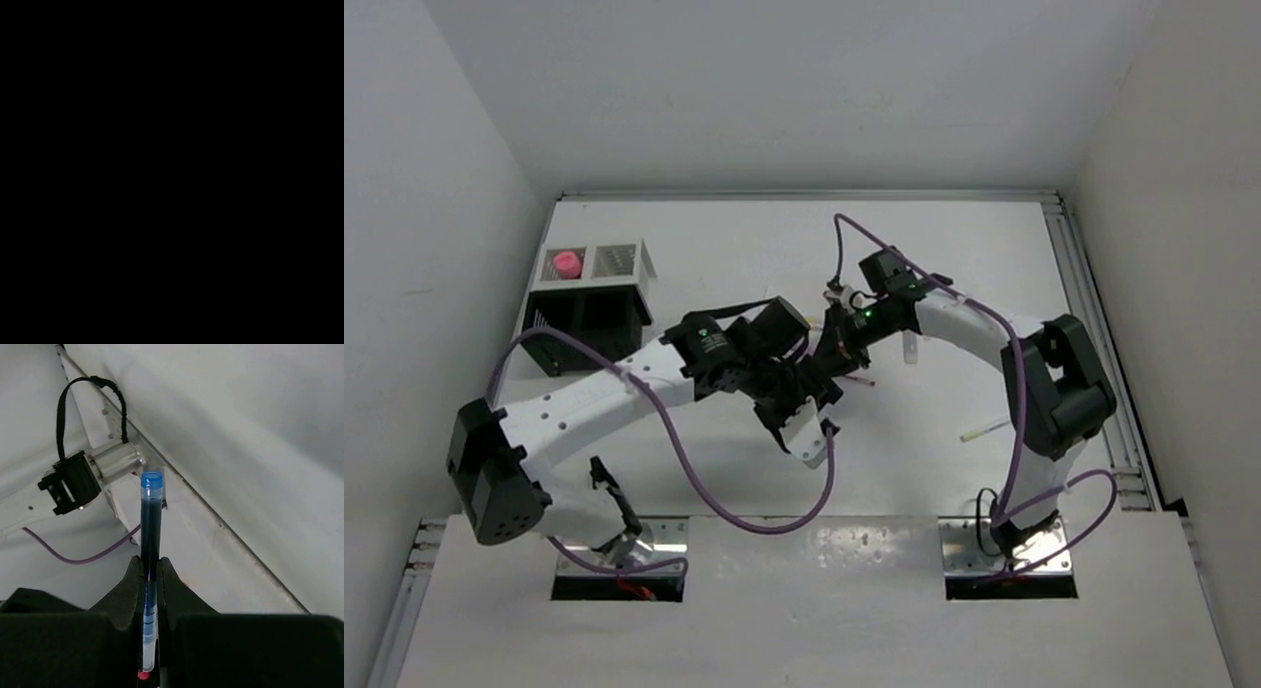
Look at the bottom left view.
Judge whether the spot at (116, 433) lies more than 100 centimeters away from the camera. no
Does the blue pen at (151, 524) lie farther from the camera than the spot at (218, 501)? no
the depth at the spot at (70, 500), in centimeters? 43.8
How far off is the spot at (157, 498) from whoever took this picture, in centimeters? 12.2
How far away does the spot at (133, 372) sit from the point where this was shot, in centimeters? 36.8
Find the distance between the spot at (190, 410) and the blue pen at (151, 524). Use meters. 0.211
